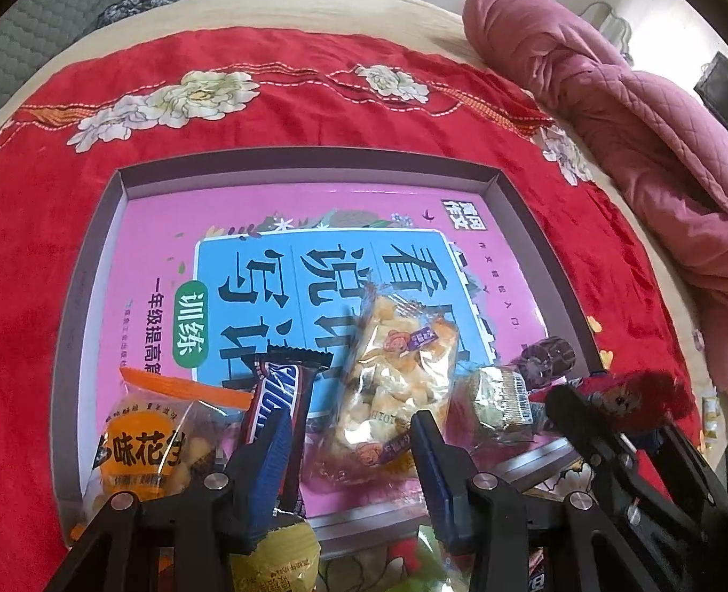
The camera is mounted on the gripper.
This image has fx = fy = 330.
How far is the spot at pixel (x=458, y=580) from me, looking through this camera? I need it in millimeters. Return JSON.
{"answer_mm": 91}
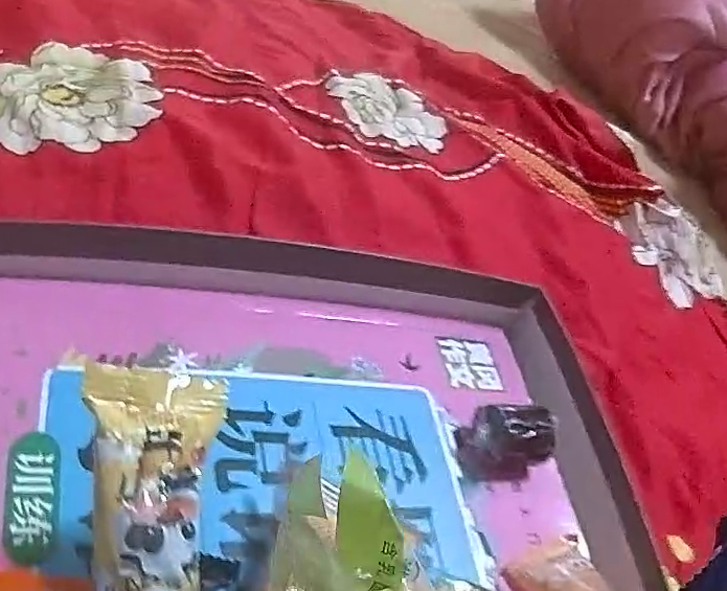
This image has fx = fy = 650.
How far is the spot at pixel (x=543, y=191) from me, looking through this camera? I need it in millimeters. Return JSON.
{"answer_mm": 469}
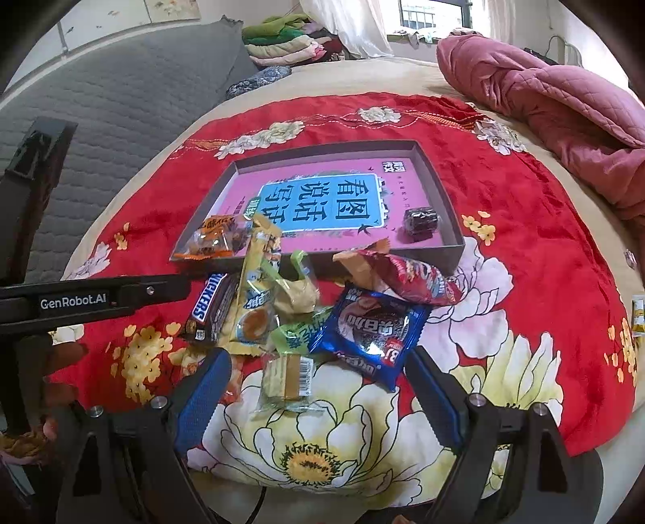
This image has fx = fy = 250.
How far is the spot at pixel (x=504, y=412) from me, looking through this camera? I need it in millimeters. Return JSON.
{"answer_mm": 60}
